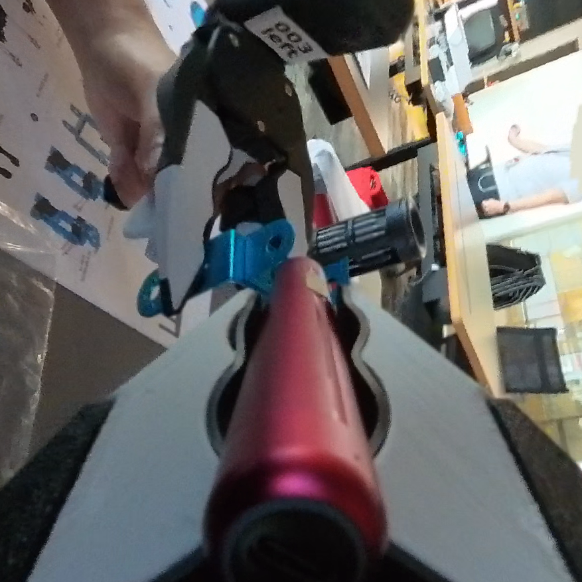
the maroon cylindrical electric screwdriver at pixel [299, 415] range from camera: 6.5 cm.
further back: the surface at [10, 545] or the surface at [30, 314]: The surface at [30, 314].
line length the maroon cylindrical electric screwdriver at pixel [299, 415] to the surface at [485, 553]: 3.0 cm.
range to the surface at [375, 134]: 123.7 cm.
